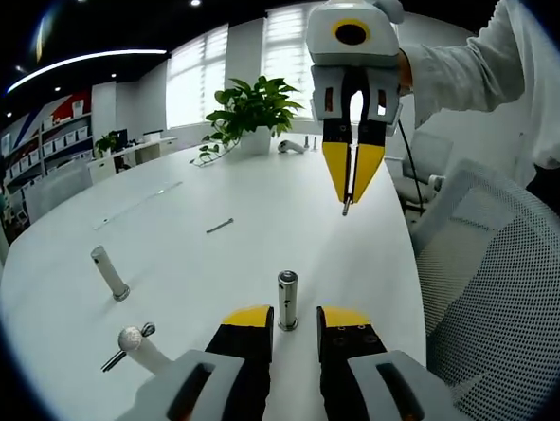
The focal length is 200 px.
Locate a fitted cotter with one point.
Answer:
(115,357)

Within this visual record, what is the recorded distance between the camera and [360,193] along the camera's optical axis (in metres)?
0.139

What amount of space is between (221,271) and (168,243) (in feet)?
0.372

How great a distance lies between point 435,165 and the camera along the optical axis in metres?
1.286

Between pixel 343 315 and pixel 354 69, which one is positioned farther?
pixel 354 69

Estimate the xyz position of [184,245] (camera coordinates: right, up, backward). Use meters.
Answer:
(-0.139, -0.049, -0.263)

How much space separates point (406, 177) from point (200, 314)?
6.355 ft

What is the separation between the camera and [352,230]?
0.963ft

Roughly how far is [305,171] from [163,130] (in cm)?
410.5

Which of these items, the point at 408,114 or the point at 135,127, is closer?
the point at 408,114

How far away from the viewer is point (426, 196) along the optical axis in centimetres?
120.8

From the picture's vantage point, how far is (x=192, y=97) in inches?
114.03

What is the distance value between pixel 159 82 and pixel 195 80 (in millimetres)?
1255

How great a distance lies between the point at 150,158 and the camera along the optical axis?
2.769 metres

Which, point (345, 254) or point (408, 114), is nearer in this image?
point (345, 254)

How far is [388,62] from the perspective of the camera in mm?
114

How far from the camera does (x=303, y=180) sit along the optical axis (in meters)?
0.513

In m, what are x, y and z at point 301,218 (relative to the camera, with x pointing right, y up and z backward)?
(0.036, -0.013, -0.331)
